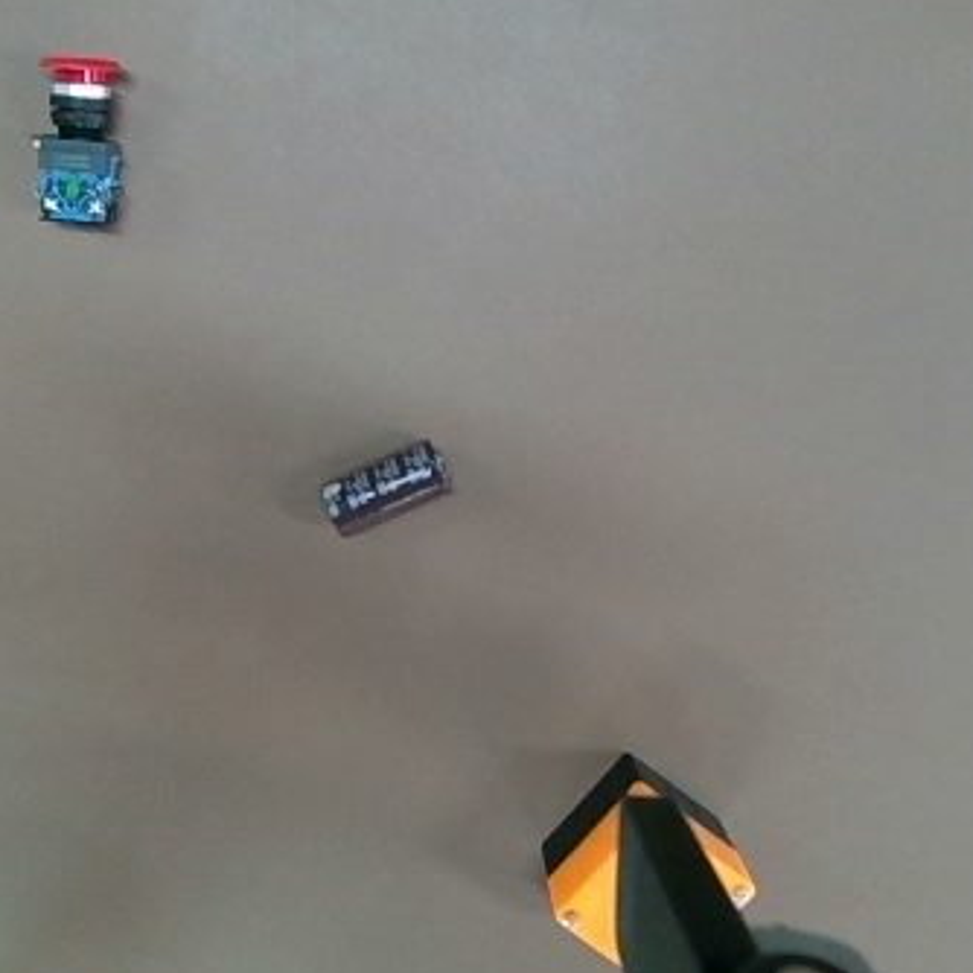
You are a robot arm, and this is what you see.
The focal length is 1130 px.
Right or left: which way to slide the gripper toward the red cap at column 62, row 65?
A: right B: left
B: left
Determine the axial distance between the fingertips and the red cap at column 62, row 65.
A: 15.2 inches B: 28.7 inches
A: 15.2 inches
